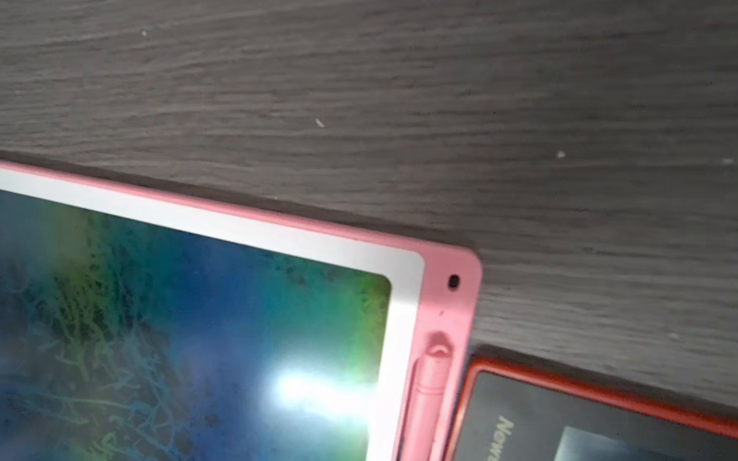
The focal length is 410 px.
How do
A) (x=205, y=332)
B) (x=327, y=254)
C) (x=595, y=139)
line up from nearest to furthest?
(x=595, y=139), (x=327, y=254), (x=205, y=332)

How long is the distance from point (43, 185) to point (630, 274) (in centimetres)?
21.1

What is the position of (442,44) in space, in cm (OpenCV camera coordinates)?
(1.8, -4.5, 11.3)

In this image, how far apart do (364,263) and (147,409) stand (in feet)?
0.418

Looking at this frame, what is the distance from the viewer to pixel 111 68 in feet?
0.463

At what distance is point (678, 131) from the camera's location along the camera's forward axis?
10.5cm

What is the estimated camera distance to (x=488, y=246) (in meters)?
0.121

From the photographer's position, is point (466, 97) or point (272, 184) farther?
point (272, 184)

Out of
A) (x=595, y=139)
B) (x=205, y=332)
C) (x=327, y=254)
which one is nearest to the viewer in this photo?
(x=595, y=139)

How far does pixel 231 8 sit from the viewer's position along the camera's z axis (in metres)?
0.125

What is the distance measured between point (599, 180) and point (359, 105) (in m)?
0.066

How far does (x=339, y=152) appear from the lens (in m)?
0.127

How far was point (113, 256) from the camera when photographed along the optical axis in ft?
0.514

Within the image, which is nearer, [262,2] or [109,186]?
[262,2]

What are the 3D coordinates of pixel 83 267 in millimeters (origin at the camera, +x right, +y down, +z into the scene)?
(-125, 15, 163)

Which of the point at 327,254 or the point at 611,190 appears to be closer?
the point at 611,190

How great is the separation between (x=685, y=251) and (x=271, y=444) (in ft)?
0.477

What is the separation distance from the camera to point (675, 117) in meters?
0.104

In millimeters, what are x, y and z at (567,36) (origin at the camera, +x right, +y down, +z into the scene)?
(46, -43, 106)

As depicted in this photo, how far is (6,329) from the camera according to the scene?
0.621ft

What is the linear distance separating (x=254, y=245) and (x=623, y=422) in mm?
120

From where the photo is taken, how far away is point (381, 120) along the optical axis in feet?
0.398

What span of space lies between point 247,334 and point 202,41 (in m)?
0.095
